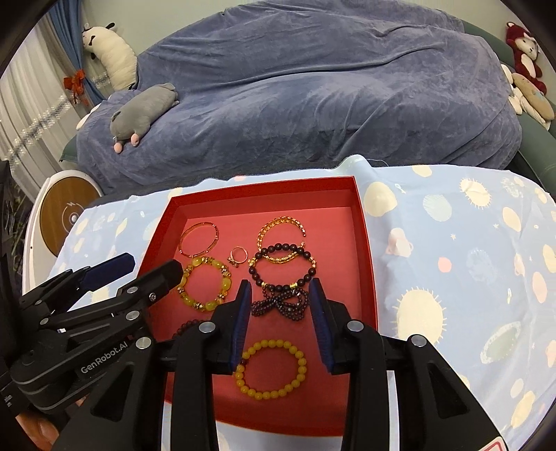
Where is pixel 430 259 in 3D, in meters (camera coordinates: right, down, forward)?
(0.167, 0.029, 0.195)

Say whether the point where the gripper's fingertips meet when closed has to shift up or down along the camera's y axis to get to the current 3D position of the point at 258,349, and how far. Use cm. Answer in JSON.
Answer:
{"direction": "down", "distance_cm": 7.2}

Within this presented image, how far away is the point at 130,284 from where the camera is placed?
0.099 meters

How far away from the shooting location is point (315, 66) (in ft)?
2.506

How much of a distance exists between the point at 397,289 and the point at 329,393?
4.42 inches

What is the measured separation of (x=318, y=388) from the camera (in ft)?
0.490

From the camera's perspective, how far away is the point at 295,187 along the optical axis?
24.0 centimetres

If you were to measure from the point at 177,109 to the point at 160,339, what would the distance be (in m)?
1.065

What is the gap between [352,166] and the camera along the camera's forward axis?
0.900 feet

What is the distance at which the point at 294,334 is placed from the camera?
0.605 ft

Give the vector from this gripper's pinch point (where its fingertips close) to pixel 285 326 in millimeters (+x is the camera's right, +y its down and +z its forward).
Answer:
(5, 52, 62)

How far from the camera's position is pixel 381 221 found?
0.221 metres

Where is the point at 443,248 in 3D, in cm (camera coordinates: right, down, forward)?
(19.2, 1.7, 19.7)

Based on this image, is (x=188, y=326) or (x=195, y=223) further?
(x=195, y=223)

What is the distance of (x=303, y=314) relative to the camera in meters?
0.191

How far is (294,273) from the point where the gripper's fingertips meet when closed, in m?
0.093

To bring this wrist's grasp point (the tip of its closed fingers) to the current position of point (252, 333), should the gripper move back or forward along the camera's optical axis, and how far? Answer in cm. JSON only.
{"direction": "forward", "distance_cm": 6.3}

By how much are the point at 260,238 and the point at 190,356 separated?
0.198m

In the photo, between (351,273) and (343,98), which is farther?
(343,98)

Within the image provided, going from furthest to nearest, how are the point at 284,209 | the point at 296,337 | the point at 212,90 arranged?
the point at 212,90
the point at 284,209
the point at 296,337

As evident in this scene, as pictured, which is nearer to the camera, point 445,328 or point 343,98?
point 445,328

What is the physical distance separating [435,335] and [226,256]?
0.810ft

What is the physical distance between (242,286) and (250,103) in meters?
0.746

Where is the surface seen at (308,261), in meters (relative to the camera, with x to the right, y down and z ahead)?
(0.031, 0.030, 0.226)

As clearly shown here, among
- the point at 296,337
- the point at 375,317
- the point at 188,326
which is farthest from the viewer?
the point at 188,326

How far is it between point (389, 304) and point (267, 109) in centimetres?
69.0

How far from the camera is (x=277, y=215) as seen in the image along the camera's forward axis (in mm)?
271
